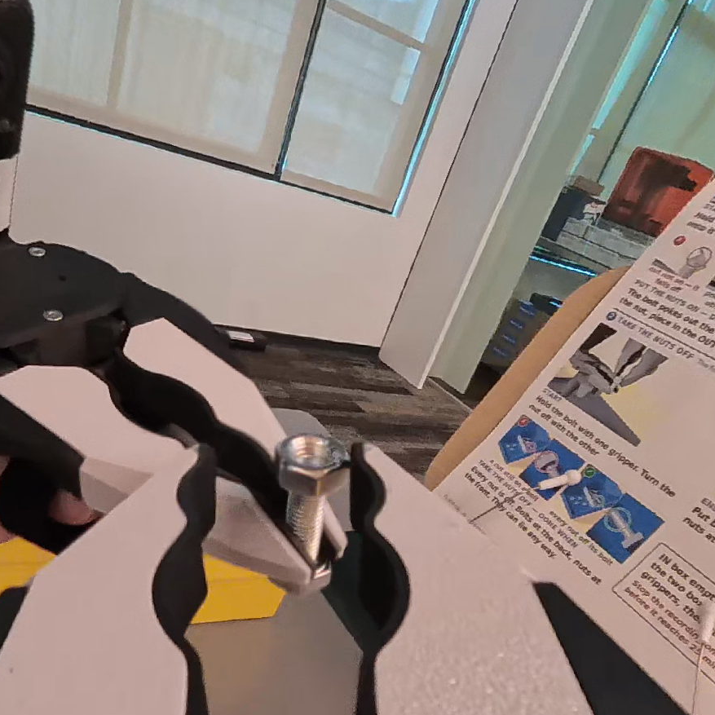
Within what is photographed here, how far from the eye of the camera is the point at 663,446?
41.8 cm

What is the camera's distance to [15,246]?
231mm

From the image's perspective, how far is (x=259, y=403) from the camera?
0.197 m

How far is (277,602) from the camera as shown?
500mm

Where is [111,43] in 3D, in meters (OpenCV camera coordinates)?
(-0.956, -1.132, 2.743)

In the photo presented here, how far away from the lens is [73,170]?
2.744 m

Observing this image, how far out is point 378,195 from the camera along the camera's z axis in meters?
3.680

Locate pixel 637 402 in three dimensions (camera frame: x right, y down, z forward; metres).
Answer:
(0.175, 0.036, 0.441)

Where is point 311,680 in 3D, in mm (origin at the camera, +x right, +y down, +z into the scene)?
(-36, 250, 462)

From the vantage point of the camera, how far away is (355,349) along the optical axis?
3.965 m

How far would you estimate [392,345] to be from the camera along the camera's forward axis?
3915 millimetres

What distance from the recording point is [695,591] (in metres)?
0.366
